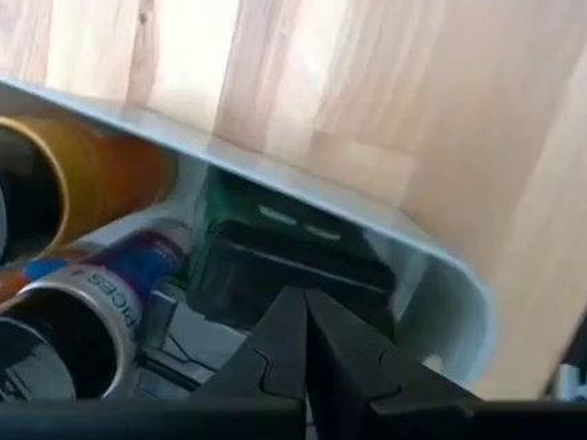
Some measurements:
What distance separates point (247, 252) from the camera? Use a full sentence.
The photo places point (247, 252) at a depth of 13.9 cm.

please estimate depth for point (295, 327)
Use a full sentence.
The estimated depth of point (295, 327) from the camera is 8.1 cm.

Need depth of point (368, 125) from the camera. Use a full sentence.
Judging by eye, point (368, 125) is 20.2 cm from the camera.

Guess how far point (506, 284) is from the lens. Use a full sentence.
From the viewpoint of this photo, point (506, 284) is 20.8 cm away.

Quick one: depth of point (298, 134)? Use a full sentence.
Measured from the camera, point (298, 134) is 20.8 cm away.

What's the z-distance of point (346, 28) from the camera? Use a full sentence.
The depth of point (346, 28) is 19.5 cm.

